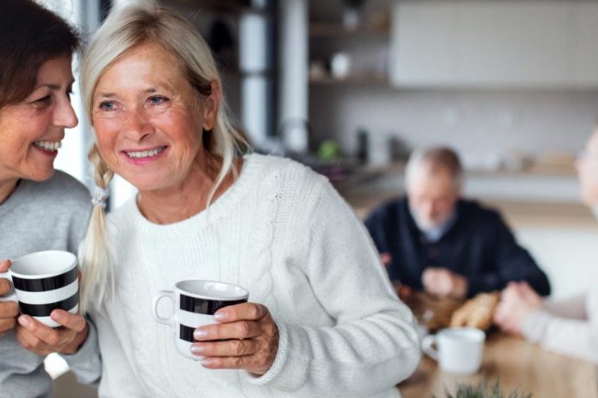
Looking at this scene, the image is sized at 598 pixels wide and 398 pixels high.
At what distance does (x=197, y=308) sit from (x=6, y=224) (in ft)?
1.83

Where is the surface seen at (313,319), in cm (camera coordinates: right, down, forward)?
(2, 20, 138)

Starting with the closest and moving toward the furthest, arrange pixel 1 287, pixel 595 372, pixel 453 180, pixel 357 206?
pixel 1 287 → pixel 595 372 → pixel 453 180 → pixel 357 206

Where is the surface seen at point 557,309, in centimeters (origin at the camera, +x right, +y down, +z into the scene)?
(82, 35, 265)

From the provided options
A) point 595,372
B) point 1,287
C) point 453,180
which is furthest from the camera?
point 453,180

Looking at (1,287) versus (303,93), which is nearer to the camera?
(1,287)

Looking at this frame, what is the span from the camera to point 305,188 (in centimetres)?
138

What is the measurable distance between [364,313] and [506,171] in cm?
493

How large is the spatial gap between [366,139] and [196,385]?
523 centimetres

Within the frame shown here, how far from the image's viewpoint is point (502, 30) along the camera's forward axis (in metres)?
5.91

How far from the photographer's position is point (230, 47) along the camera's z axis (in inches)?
200

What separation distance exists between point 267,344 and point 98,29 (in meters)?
0.59

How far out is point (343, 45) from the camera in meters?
6.62

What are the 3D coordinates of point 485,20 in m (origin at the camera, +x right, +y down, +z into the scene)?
(1.31, -1.26, 5.92)

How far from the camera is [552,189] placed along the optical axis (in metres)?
6.11

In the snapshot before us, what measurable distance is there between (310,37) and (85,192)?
522 centimetres

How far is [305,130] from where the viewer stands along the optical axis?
6.50 meters

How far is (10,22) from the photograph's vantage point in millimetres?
1338

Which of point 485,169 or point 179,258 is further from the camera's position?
point 485,169

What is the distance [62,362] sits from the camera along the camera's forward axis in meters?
2.14

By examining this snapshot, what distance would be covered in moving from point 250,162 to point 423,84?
4775 millimetres

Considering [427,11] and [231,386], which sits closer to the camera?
[231,386]

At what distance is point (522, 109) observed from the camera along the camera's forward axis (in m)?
6.33
